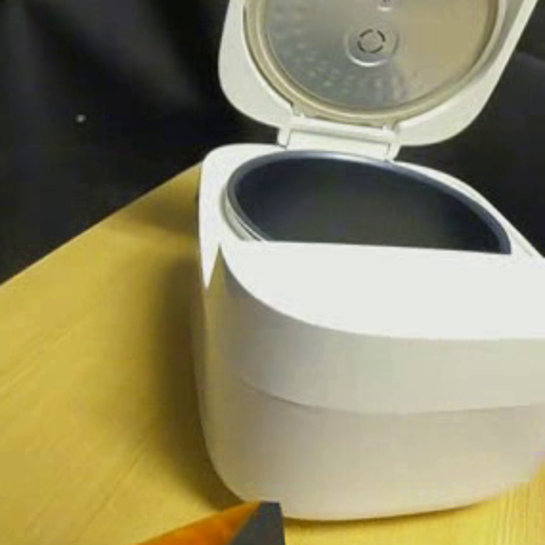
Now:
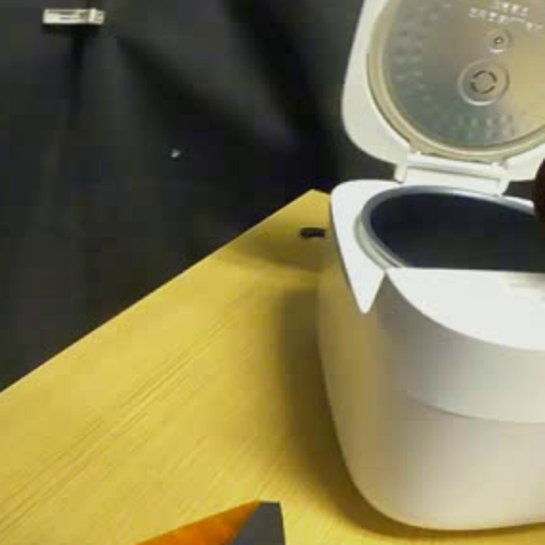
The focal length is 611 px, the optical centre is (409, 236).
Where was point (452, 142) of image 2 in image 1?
[338, 104]
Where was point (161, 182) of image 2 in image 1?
[65, 148]
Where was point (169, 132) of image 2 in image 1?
[72, 98]
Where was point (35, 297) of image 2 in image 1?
out of view
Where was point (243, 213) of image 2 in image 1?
[144, 178]
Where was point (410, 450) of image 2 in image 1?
[256, 434]
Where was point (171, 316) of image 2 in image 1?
[51, 288]
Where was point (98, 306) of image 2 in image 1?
[4, 278]
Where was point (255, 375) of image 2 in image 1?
[129, 350]
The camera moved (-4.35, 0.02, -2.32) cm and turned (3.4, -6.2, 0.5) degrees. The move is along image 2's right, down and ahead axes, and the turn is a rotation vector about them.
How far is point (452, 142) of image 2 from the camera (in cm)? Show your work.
In image 1: (338, 104)
Lens distortion: too large to triangulate
Depth by eye ≈ 52.4 cm
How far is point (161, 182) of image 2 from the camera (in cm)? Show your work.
In image 1: (65, 148)
Lens distortion: too large to triangulate
Depth by eye ≈ 87.6 cm
